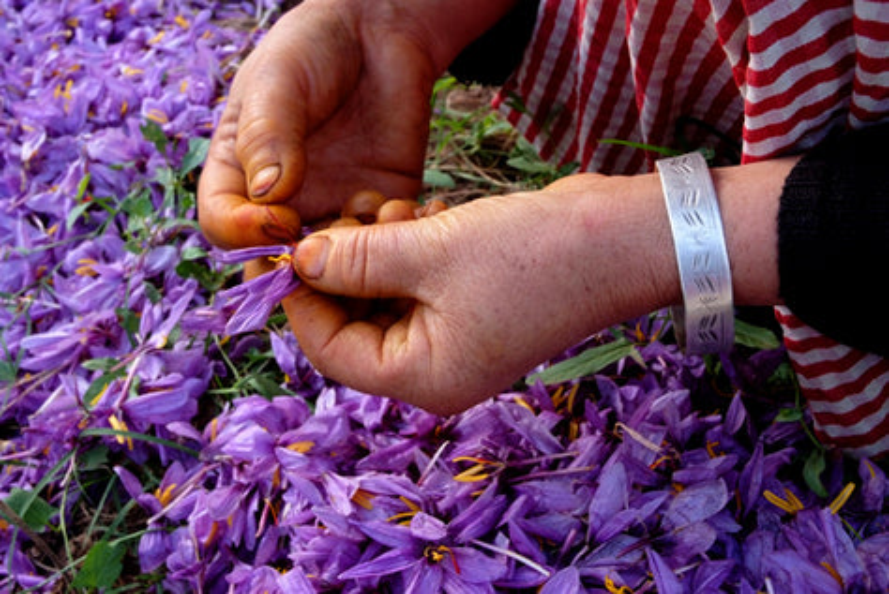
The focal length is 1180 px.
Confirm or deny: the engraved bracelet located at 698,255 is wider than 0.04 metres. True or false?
false
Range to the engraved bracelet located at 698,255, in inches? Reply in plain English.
From where the picture was taken, the engraved bracelet located at 698,255 is about 15 inches away.
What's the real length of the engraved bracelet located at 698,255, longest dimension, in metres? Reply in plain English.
The maximum extent of the engraved bracelet located at 698,255 is roughly 0.07 metres.
